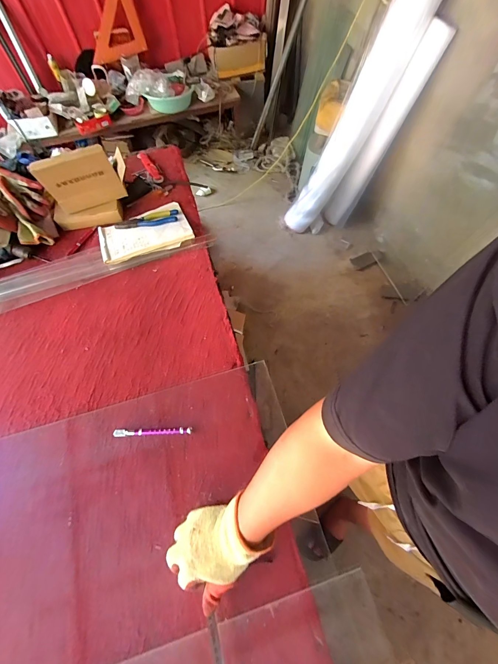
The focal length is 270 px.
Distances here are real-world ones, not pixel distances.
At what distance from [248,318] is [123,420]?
1.127 metres

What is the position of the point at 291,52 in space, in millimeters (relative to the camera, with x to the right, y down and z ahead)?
(324, -2124, 2093)

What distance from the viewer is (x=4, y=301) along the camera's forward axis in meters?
0.758

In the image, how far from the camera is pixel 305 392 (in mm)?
1554

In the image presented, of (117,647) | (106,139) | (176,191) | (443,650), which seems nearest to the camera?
(117,647)

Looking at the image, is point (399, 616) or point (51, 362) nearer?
point (51, 362)

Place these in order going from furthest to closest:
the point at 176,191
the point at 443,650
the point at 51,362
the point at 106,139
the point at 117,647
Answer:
the point at 106,139 > the point at 443,650 > the point at 176,191 > the point at 51,362 > the point at 117,647

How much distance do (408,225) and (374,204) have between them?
336mm

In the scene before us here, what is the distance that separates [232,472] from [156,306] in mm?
453

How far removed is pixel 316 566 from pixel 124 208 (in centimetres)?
152.8

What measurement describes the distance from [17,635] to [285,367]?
129.3 centimetres

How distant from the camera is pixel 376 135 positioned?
1.560 metres

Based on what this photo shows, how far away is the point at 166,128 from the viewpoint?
2.269 meters

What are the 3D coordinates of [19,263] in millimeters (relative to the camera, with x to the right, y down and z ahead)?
(-683, -203, 818)

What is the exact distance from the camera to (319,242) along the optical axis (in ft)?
6.340

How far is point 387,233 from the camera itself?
1.992 metres

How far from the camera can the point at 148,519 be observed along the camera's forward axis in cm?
54.7

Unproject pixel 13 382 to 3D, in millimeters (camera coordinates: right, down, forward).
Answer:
(-577, 124, 675)

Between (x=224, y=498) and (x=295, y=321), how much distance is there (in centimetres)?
124.4

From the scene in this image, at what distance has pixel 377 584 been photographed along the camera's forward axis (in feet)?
3.799

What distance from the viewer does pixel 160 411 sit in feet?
2.041

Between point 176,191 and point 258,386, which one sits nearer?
point 176,191
